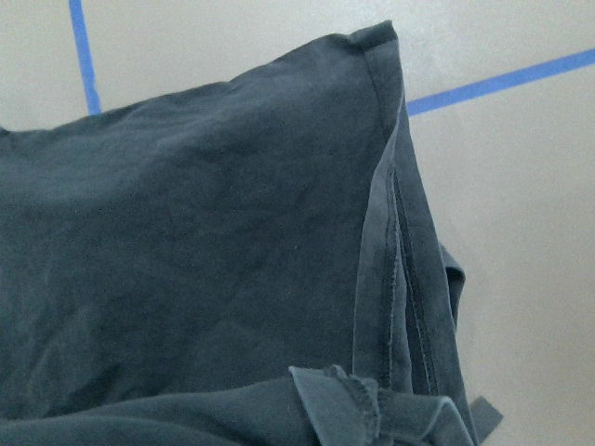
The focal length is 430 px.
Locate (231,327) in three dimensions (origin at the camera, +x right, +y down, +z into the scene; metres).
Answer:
(-0.042, 0.066, 0.267)

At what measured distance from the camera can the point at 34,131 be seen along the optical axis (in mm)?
307

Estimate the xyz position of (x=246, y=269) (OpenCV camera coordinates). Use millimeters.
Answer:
(-33, 31, 273)

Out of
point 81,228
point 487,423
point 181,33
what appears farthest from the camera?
point 181,33

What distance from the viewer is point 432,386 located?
0.800 feet

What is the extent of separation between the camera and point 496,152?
0.900 feet

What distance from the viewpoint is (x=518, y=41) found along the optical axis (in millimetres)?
284

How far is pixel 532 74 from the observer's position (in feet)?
0.92

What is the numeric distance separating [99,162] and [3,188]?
0.226ft

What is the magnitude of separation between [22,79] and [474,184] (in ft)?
1.10

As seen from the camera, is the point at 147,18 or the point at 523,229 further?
the point at 147,18

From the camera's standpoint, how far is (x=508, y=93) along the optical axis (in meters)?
0.28

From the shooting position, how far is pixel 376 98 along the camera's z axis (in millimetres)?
281

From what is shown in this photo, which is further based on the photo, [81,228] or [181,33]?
[181,33]

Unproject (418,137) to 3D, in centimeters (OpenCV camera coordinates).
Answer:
(7.9, -5.5, 28.2)

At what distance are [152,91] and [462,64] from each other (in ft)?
0.71

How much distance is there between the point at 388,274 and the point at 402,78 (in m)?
0.13

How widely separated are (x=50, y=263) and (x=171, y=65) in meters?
0.16

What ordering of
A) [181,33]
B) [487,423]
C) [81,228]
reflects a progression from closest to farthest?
[487,423]
[81,228]
[181,33]

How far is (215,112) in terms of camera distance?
0.928 ft

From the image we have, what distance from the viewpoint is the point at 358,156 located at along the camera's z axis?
0.28 metres

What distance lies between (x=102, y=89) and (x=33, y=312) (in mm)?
162

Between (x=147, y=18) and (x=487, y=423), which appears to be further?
(x=147, y=18)
